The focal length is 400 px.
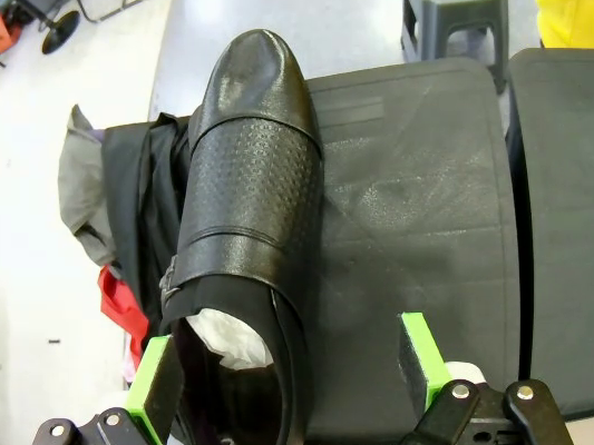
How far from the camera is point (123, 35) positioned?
197.6cm

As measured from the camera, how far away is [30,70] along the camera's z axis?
2.206 m

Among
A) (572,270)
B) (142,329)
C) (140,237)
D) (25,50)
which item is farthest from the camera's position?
(25,50)

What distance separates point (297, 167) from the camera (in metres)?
0.218

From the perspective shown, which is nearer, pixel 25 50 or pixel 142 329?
pixel 142 329

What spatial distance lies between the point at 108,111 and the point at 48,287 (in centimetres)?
90.6

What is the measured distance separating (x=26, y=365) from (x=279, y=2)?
7.013ft

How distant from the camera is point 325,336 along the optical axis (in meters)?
0.259

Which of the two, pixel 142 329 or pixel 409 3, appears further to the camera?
pixel 409 3

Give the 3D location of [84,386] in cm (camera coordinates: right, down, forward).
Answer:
(-88.0, 69.0, 143.0)

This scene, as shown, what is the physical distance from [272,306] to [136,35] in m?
2.227

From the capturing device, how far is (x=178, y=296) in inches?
7.41

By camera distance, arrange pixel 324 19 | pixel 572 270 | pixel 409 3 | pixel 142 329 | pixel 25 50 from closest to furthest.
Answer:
pixel 572 270
pixel 142 329
pixel 409 3
pixel 324 19
pixel 25 50

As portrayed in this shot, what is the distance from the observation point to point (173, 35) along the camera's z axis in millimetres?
1900

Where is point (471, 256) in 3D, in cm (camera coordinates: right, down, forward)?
(10.8, 2.1, 23.4)

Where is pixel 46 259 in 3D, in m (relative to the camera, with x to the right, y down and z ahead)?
(-1.192, 0.182, 1.670)

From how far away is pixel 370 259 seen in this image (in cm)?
25.1

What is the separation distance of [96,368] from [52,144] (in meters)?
1.227

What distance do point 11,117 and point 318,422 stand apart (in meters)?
2.766

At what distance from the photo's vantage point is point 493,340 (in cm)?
23.0

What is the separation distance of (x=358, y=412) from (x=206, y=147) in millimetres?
199

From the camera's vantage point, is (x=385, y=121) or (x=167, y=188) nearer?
(x=385, y=121)

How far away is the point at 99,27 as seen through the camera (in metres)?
2.073
